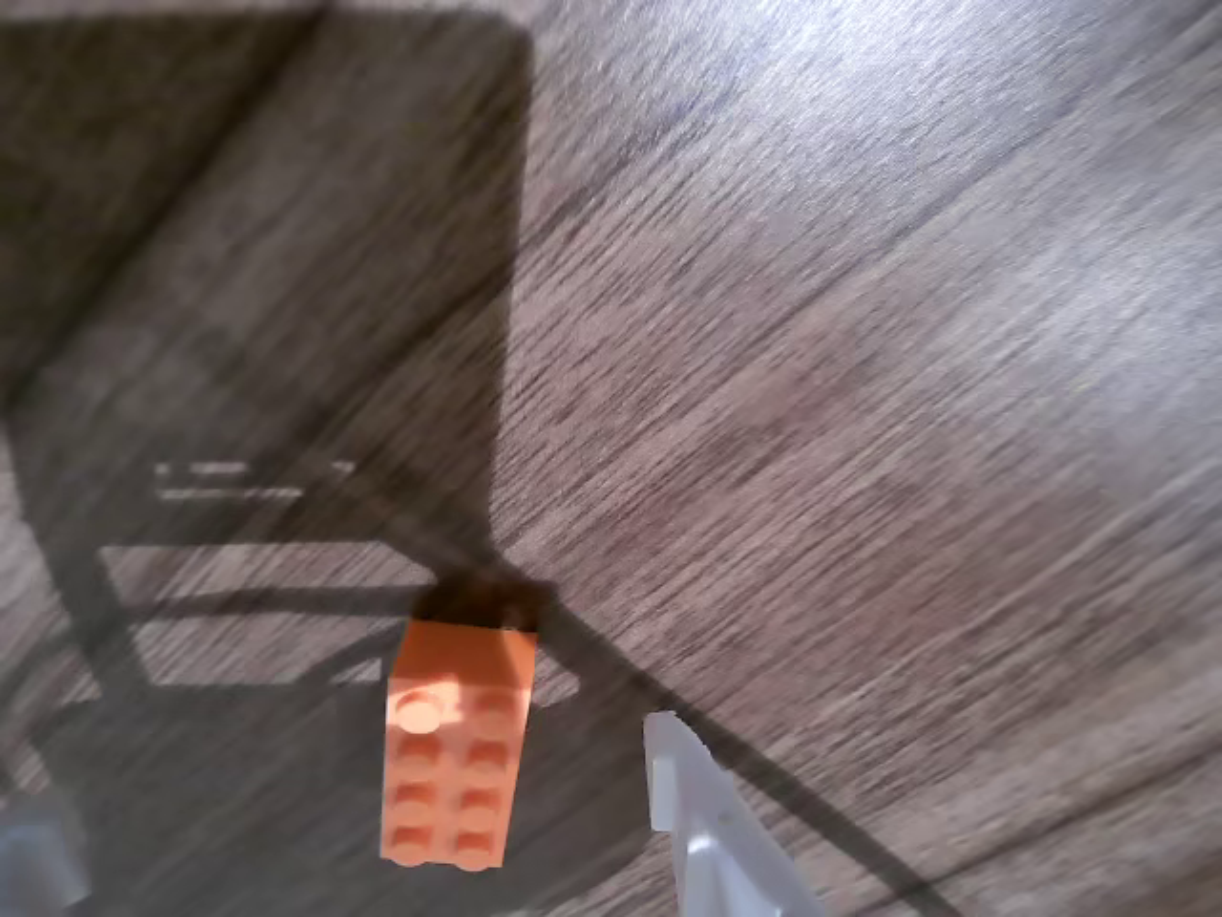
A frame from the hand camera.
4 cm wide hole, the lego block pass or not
yes
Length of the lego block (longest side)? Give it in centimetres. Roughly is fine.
~4 cm
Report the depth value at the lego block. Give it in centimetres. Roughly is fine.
~9 cm
